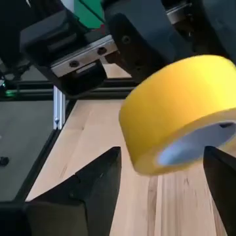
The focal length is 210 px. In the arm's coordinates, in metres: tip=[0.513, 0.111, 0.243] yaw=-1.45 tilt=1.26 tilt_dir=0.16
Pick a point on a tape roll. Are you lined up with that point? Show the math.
Tape roll: pixel (193, 111)
Where the gripper would land if lowered straight down: (167, 154)
Offset right in the image ≈ 0.010 m
Offset up in the image ≈ -0.014 m, after correcting for the viewing angle (in raw pixels, the point is above the landing spot)
Image right, in the arm's axes = (cos(yaw), sin(yaw)) = (cos(-1.45), sin(-1.45)) = (0.121, -0.993)
Image up, in the arm's axes = (-sin(yaw), cos(yaw)) = (0.993, 0.121)
Move = offset right × image right + offset up × image up = 0.010 × (0.121, -0.993) + (-0.014) × (0.993, 0.121) = (-0.013, -0.012) m
New position = tip + move = (0.513, 0.111) + (-0.013, -0.012) = (0.500, 0.099) m
Length of the move = √((-0.013)² + (-0.012)²) = 0.018 m
Lined up (within 0.02 m)? 0.018 < 0.02, so yes
